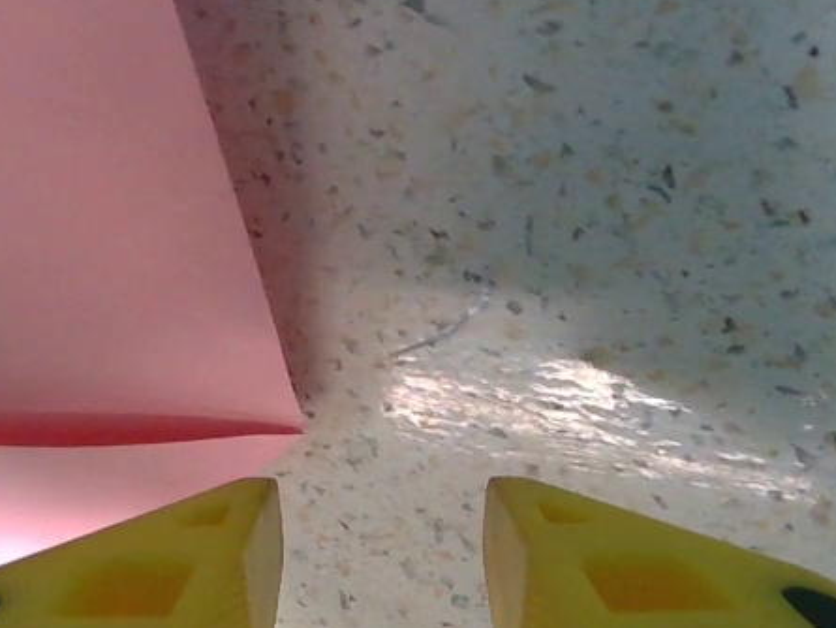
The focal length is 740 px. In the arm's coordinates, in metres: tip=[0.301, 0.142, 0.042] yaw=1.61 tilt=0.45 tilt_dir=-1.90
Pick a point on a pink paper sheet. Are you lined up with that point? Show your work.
Pink paper sheet: at (15, 294)
Where the gripper would land: (461, 398)
Offset right in the picture ≈ -0.079 m
Offset up in the picture ≈ 0.013 m
Picture right, in the arm's axes = (cos(yaw), sin(yaw)) = (cos(1.61), sin(1.61)) = (-0.039, 0.999)
Picture up, in the arm's axes = (-sin(yaw), cos(yaw)) = (-0.999, -0.039)
Move = offset right · picture right + offset up · picture up = -0.079 · (-0.039, 0.999) + 0.013 · (-0.999, -0.039) = (-0.010, -0.079) m
Goal = tip + move = (0.301, 0.142) + (-0.010, -0.079) = (0.291, 0.063) m
Length of the move = √((-0.010)² + (-0.079)²) = 0.080 m
Lined up (within 0.02 m)? 0.080 ≥ 0.02, so no
